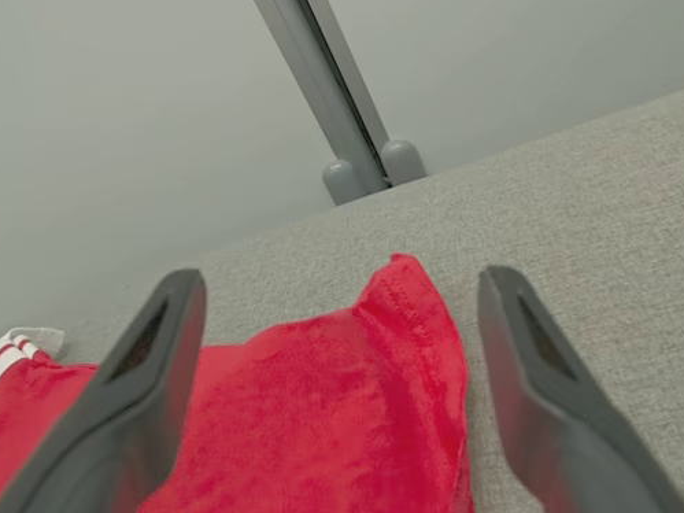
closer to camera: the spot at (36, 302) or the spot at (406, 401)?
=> spot at (406, 401)
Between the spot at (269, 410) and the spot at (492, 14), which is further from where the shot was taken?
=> spot at (492, 14)
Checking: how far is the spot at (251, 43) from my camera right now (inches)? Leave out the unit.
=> 26.7
